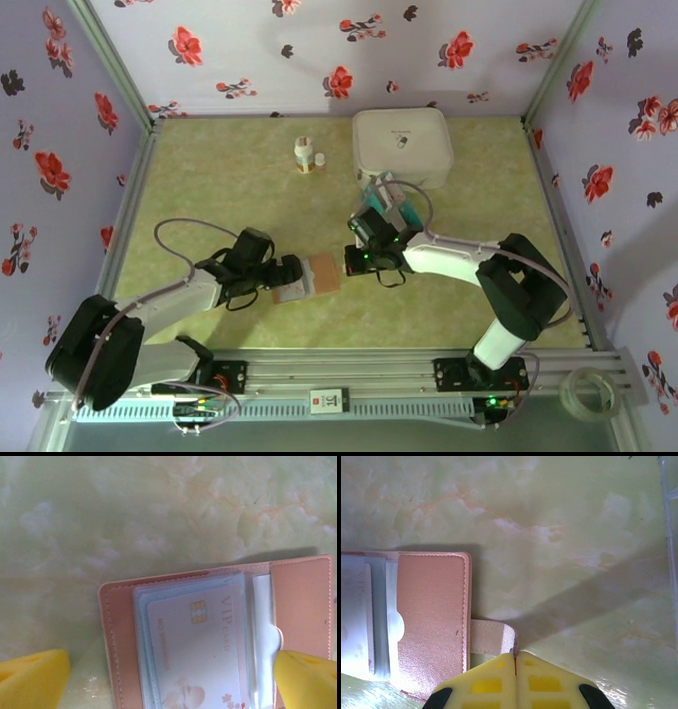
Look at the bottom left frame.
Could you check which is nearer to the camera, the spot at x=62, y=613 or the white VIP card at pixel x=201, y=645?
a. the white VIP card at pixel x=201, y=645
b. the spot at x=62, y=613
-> b
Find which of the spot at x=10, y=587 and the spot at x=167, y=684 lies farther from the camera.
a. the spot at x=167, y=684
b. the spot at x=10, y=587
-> a
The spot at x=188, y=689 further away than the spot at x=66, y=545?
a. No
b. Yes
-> b
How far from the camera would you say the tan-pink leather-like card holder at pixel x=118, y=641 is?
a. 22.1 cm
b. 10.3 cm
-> b
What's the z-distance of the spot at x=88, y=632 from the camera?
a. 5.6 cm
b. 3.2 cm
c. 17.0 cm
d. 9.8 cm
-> d
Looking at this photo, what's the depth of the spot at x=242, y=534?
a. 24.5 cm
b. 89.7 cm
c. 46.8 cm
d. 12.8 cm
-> d
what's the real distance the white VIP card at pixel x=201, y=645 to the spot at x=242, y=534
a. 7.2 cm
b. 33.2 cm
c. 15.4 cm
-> a
